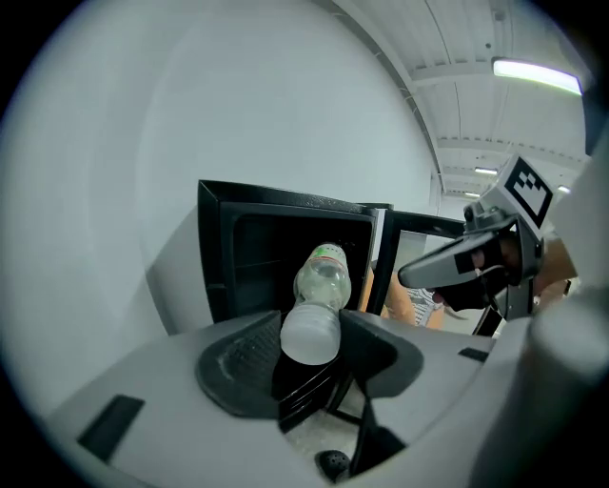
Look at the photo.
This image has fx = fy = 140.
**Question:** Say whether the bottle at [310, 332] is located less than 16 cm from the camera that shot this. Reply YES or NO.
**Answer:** YES.

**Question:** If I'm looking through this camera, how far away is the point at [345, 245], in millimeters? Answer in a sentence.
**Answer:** The depth of the point at [345, 245] is 369 mm.

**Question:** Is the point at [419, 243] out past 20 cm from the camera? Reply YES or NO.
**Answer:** YES.

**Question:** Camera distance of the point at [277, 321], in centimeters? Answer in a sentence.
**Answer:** From where the picture was taken, the point at [277, 321] is about 9 cm away.

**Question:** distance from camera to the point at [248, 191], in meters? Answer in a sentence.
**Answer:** The depth of the point at [248, 191] is 0.15 m.

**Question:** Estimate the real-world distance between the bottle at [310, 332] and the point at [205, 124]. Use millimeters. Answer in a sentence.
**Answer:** The actual distance between the bottle at [310, 332] and the point at [205, 124] is close to 574 mm.

